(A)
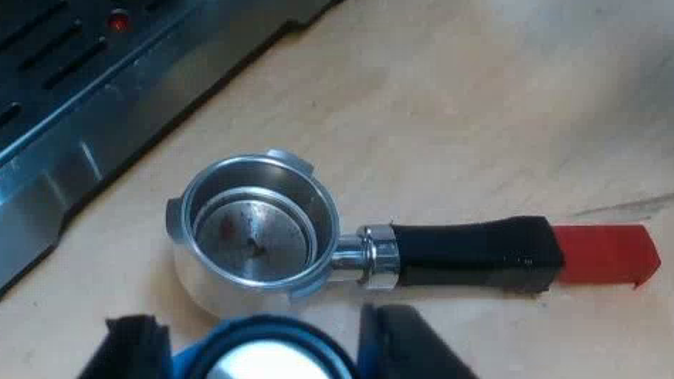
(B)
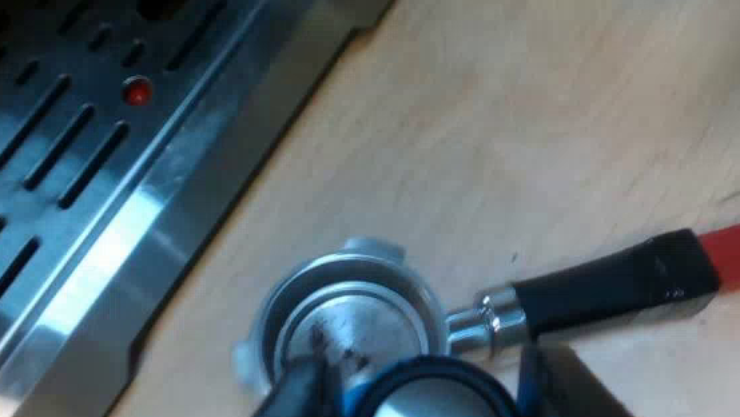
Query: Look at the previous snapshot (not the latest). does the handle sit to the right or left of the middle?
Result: right
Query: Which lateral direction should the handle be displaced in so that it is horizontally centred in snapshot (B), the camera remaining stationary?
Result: left
